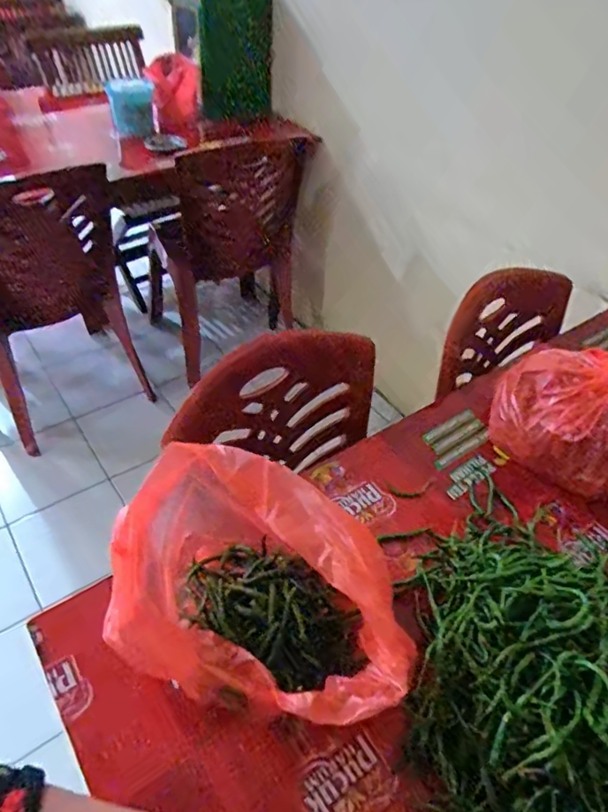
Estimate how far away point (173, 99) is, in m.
1.548
